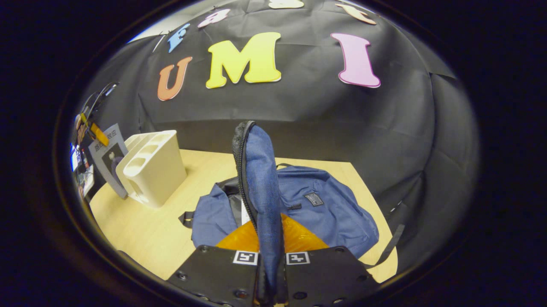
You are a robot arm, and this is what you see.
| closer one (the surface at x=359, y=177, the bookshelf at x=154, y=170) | the bookshelf at x=154, y=170 |
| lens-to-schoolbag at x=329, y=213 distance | 24.5 cm |
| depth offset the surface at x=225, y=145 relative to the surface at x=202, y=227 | 39.9 cm |
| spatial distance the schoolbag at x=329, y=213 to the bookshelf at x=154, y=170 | 43.6 cm |
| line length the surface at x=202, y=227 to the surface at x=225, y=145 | 47.6 cm |
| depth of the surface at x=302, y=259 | 6.2 cm |
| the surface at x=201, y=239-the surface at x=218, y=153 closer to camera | the surface at x=201, y=239 |
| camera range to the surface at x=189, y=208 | 31.8 cm |
